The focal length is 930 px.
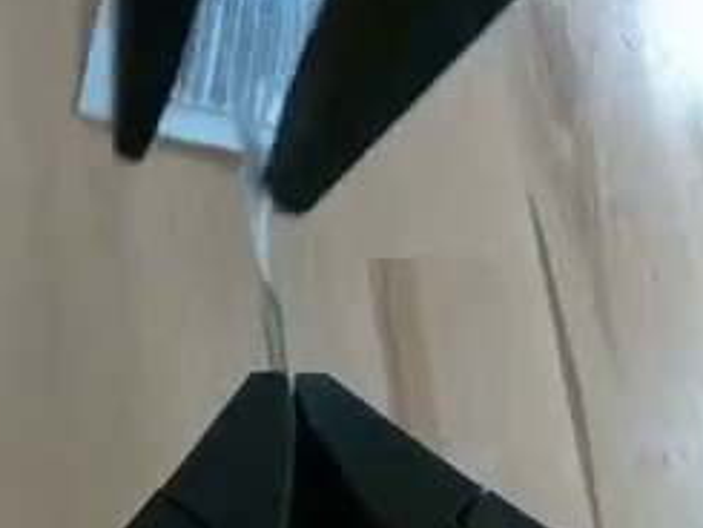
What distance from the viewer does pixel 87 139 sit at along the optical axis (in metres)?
0.174

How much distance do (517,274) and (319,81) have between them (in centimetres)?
9.7

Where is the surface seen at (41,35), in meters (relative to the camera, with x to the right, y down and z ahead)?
(-0.060, -0.044, 0.176)

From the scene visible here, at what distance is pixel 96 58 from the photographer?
0.588ft

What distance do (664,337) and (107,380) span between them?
12.9cm

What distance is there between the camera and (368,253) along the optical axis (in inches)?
7.69

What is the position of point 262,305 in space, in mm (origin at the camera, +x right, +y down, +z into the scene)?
(-18, 8, 181)

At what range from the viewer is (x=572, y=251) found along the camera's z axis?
0.219 m

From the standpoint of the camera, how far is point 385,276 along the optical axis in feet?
0.642

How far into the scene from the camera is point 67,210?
16.8 cm

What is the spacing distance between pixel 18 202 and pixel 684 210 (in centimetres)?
15.8

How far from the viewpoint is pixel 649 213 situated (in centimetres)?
23.3

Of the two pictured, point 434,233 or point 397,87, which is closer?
point 397,87

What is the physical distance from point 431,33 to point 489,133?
10.5 centimetres

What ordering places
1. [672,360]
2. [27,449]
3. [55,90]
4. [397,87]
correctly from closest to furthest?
1. [397,87]
2. [27,449]
3. [55,90]
4. [672,360]

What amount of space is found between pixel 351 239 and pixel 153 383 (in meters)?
0.052

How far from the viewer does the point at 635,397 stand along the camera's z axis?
21.6cm

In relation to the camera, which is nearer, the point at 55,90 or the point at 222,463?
the point at 222,463

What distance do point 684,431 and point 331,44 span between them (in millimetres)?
136

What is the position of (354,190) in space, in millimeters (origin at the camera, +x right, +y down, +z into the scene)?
(0, -15, 198)

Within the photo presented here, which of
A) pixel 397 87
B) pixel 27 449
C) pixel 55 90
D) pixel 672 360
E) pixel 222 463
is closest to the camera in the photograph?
pixel 222 463

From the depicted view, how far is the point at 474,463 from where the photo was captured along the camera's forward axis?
0.632 ft

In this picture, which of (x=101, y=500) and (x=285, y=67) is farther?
(x=285, y=67)
